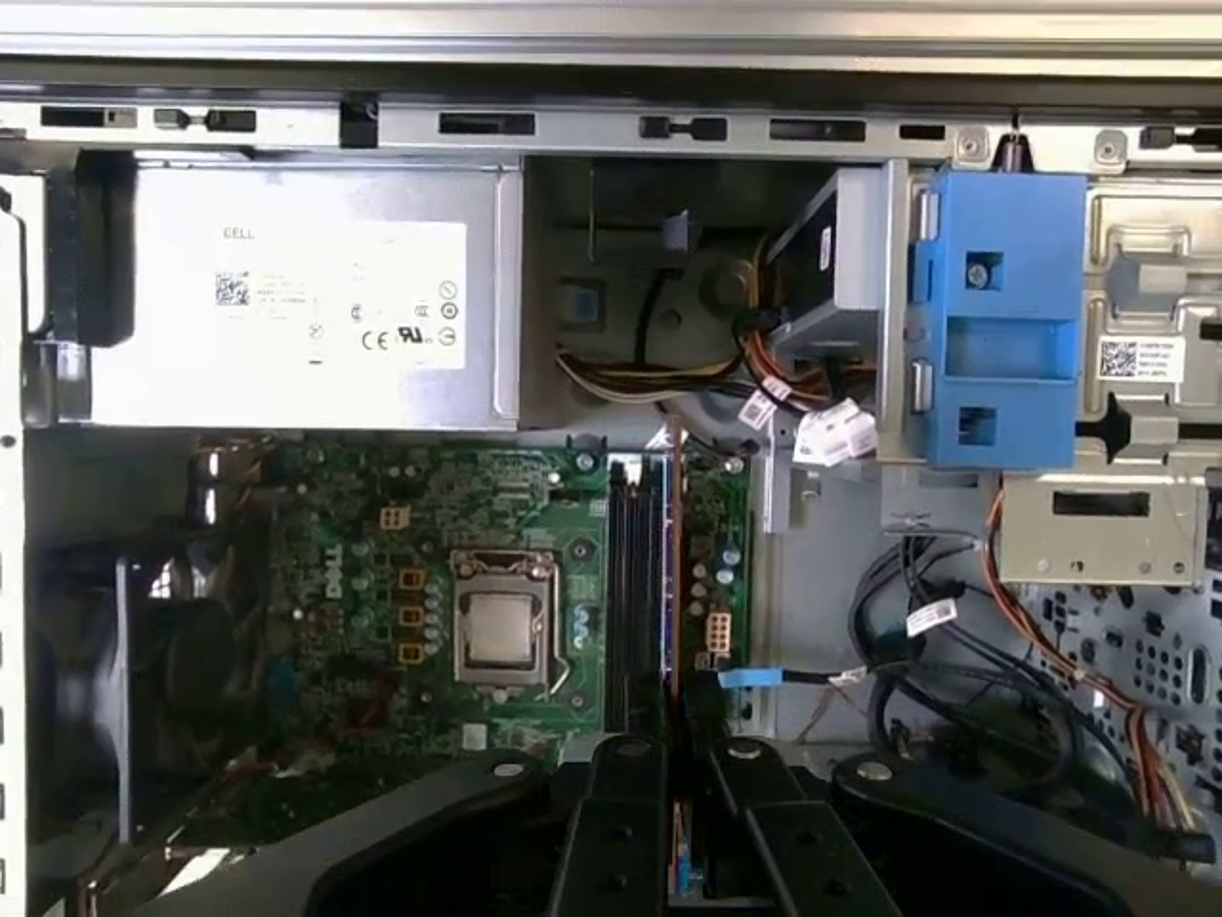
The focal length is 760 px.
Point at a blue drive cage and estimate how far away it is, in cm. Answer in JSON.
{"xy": [999, 281], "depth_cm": 21.0}
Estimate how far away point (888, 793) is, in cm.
10.1
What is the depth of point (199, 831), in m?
0.316
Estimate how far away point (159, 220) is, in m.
0.222
